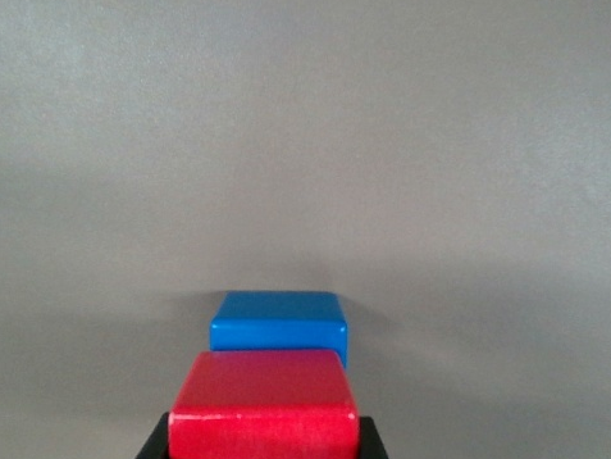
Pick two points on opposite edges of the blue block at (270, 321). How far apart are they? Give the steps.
True size ≈ 4.8 cm
Edge pixels: (216, 315), (347, 331)
Apparent size = sqrt((347 - 216)^2 + (331 - 315)^2) = 132 px
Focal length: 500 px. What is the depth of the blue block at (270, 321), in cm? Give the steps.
Distance = focal length * true size / apparent size = 500 * 4.8 / 132 = 18.2 cm
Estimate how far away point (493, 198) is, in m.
0.216
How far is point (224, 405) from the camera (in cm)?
13.1
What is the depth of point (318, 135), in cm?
20.9
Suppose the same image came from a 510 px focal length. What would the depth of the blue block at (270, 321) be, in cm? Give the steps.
Distance = focal length * true size / apparent size = 510 * 4.8 / 132 = 18.5 cm
